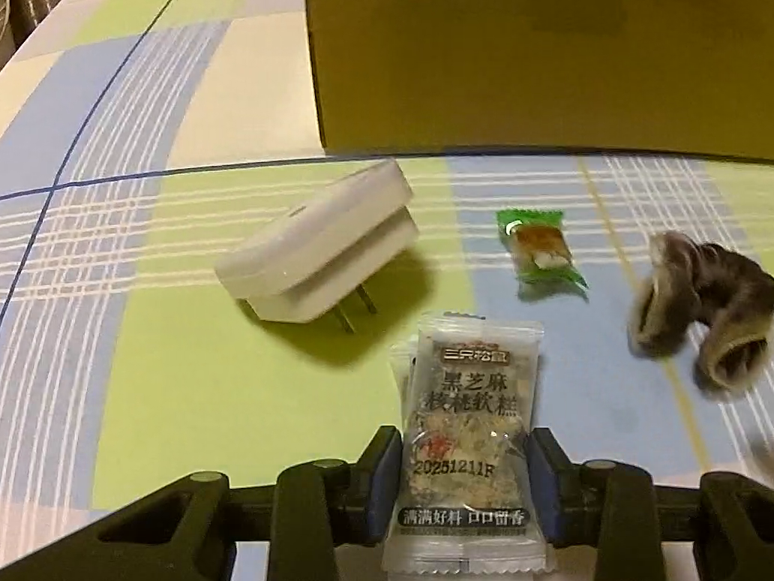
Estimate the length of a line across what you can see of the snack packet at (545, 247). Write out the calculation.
Actual span ≈ 2.3 cm
Edges: (513, 258), (565, 241)
Span in the image = √((565 − 513)² + (258 − 241)²) = 55 px
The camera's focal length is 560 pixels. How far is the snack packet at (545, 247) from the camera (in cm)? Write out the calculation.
Distance = focal length × actual span ÷ span in the image = 560 × 2.3 ÷ 55 = 23.4 cm
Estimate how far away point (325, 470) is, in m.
0.10
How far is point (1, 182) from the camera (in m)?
0.24
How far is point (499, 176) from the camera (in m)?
0.27
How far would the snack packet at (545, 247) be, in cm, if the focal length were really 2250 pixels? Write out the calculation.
Distance = focal length × actual span ÷ span in the image = 2250 × 2.3 ÷ 55 = 94.1 cm
